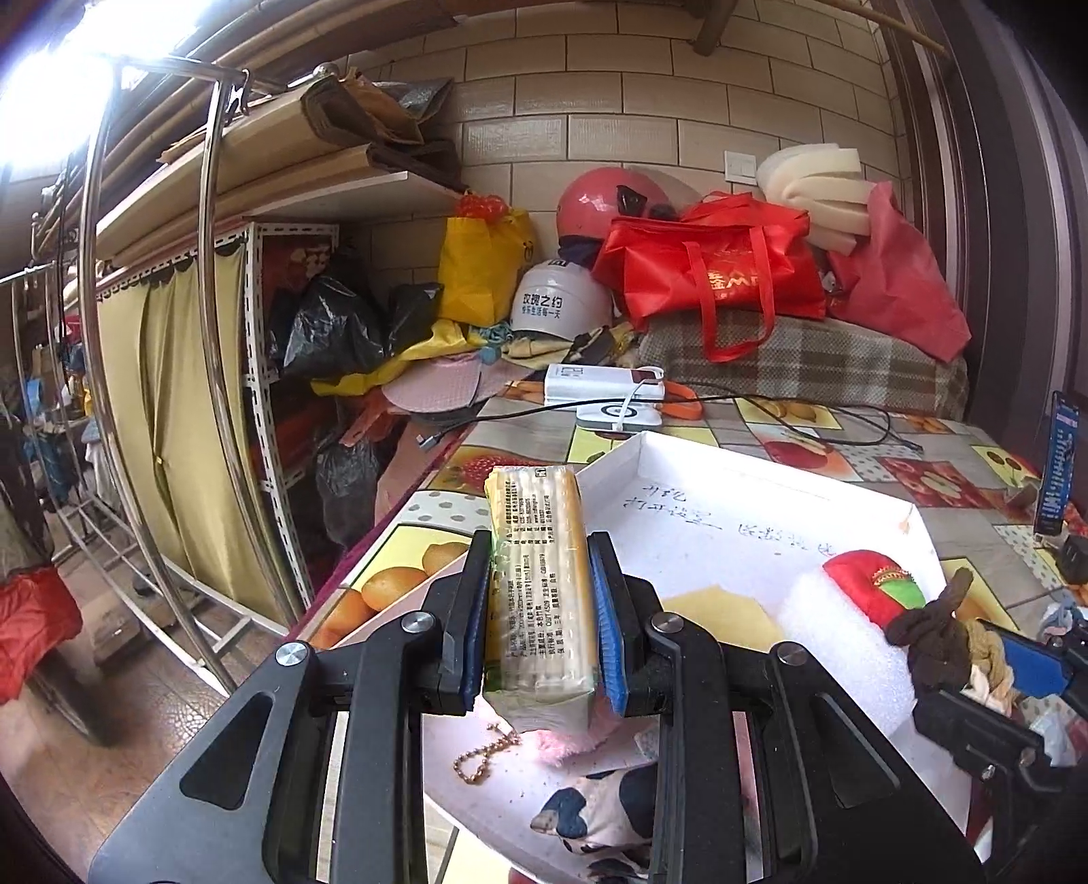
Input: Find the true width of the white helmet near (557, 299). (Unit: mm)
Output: Around 193mm, I'd say.
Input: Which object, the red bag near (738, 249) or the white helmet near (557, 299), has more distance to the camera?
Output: The white helmet is farther.
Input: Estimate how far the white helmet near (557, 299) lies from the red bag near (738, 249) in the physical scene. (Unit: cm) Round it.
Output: It comes to 35cm.
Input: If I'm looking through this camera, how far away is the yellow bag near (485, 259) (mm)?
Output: 739mm, roughly.
